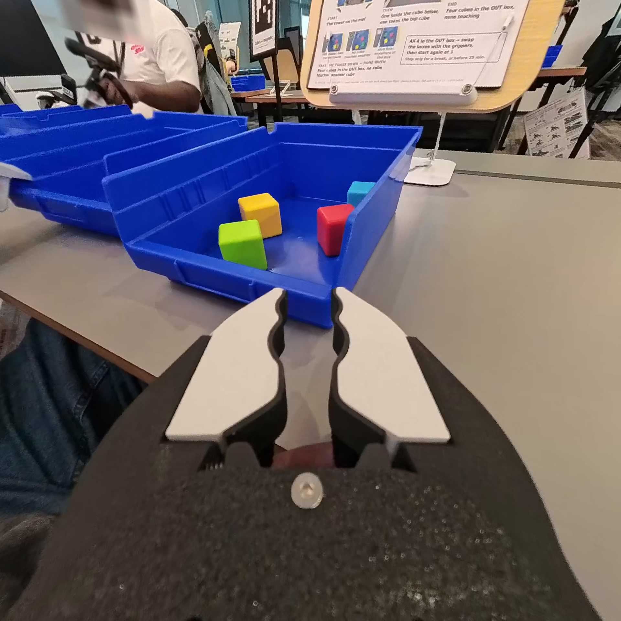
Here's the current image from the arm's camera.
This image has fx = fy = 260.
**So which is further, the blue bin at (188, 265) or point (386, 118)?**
point (386, 118)

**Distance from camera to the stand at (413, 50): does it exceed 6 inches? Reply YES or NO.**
YES

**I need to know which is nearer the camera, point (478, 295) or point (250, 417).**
point (250, 417)

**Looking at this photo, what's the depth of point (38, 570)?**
1.7 inches

